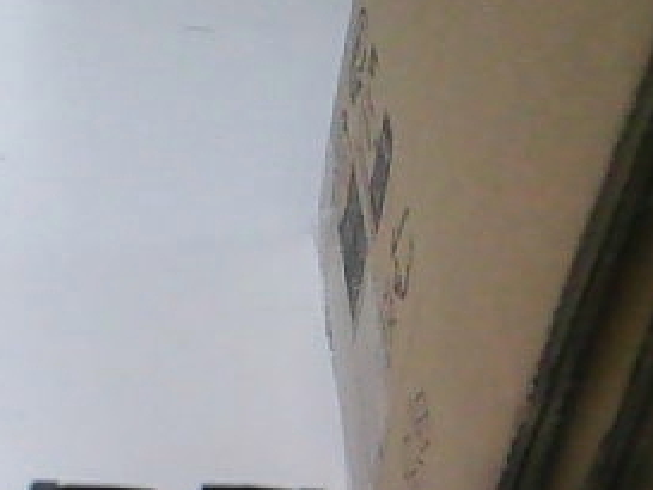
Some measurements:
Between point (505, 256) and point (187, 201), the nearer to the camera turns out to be point (505, 256).
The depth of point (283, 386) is 36 cm.
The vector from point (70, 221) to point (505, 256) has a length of 29 cm.
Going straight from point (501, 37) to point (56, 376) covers 22 cm.
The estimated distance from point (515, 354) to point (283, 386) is 22 cm.
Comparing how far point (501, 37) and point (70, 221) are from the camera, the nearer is point (501, 37).
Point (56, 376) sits 35 cm from the camera.
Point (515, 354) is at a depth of 15 cm.
